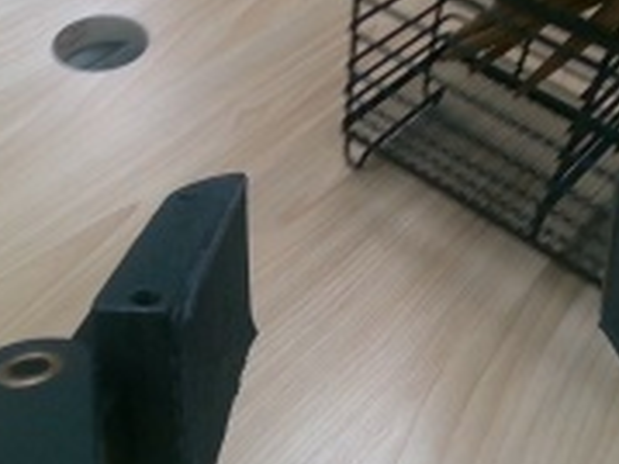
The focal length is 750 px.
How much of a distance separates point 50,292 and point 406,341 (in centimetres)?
13.9

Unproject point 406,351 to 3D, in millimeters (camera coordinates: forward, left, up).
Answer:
(285, -37, -45)

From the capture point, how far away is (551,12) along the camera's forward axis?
0.692ft

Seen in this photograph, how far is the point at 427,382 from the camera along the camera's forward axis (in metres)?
0.277

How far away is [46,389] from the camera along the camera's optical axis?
66 mm

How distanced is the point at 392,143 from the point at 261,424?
0.151 meters

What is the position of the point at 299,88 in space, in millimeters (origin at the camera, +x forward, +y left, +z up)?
(382, 5, 74)

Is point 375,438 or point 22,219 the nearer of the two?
point 375,438

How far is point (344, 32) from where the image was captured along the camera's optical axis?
0.413 metres

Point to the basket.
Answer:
[586, 136]

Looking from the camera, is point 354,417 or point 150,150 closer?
point 354,417

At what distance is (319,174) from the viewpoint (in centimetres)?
34.3

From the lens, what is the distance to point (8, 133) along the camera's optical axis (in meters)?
0.354

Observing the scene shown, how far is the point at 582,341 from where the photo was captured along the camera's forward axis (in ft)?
0.950

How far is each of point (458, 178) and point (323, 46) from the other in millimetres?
116

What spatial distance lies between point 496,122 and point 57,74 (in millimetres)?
221

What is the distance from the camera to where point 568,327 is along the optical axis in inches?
11.54

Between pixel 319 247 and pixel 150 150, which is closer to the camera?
pixel 319 247
